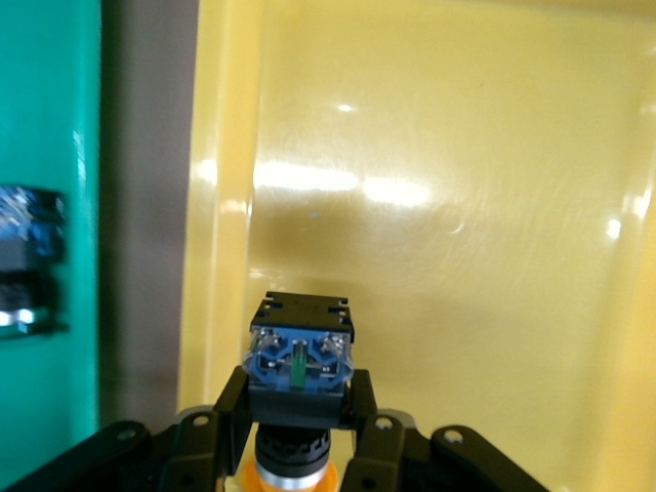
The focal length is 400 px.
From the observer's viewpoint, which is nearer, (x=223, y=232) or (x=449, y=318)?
(x=223, y=232)

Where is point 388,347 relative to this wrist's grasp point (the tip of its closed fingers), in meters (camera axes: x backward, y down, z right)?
(-0.059, -0.003, 0.044)

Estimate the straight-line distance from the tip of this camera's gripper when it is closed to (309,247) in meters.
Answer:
0.079

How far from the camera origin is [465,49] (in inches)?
8.08

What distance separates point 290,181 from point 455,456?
0.495ft

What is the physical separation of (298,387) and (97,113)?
0.522 ft

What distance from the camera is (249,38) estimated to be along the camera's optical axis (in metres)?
0.193

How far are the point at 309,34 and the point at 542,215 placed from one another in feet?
0.518

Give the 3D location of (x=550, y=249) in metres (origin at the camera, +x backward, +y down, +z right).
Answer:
(-0.219, 0.001, 0.122)

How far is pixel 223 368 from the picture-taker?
0.695 ft

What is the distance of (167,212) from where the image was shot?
0.211 m

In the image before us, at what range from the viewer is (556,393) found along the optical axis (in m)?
0.229

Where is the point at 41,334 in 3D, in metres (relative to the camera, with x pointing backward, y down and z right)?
(-0.213, 0.047, -0.157)

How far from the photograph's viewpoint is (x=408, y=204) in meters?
0.214

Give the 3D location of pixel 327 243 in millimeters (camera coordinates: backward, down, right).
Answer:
(-215, -2, -2)

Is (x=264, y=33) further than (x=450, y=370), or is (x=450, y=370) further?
(x=450, y=370)

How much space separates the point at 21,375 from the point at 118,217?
0.348 feet

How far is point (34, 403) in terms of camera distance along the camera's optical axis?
0.221 meters

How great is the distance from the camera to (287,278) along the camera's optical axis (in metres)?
0.217

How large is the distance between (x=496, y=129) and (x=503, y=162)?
1.8 centimetres

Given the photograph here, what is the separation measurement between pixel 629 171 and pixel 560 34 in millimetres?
83

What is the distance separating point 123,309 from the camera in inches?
8.51

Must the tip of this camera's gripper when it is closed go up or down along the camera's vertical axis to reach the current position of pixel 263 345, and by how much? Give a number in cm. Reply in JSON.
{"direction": "up", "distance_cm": 2.6}

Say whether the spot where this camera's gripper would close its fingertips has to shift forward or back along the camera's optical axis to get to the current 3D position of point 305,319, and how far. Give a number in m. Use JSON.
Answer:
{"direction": "back", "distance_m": 0.024}

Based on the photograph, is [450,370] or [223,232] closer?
[223,232]
